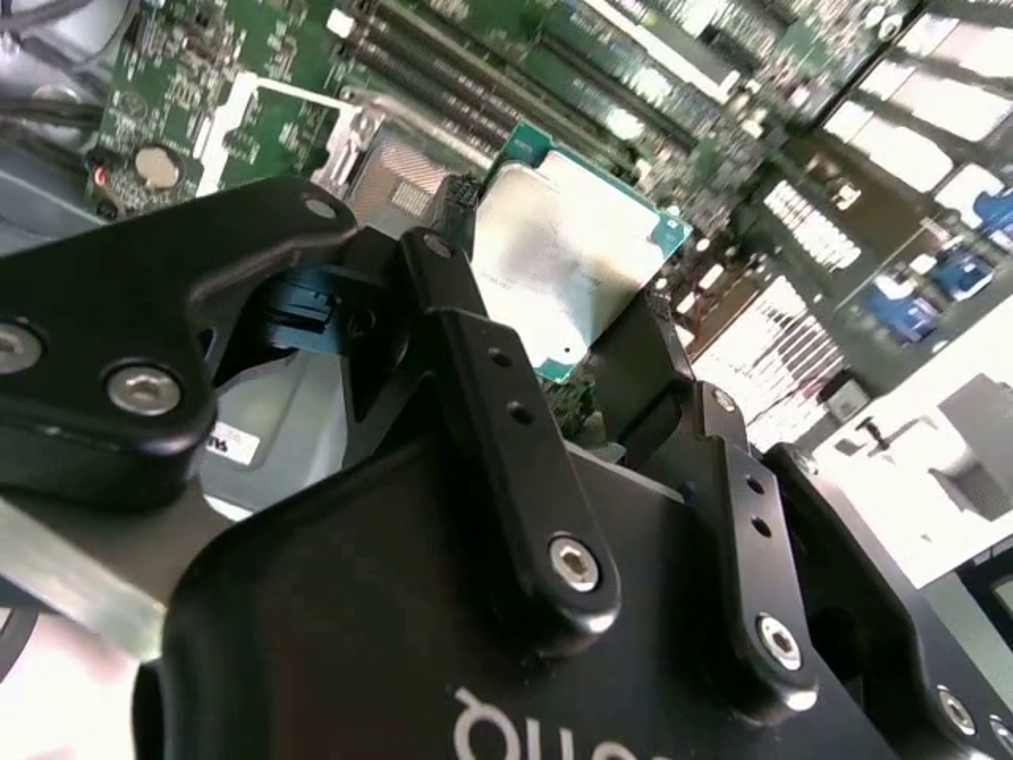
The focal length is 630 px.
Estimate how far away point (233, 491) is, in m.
0.25
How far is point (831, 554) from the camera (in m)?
0.11
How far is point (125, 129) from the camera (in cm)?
29.9
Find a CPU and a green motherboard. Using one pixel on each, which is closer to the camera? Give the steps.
CPU: at (570, 262), depth ≈ 14.9 cm
Green motherboard: at (174, 113), depth ≈ 29.4 cm
Compare the depths: 14.9 < 29.4
Closer: CPU
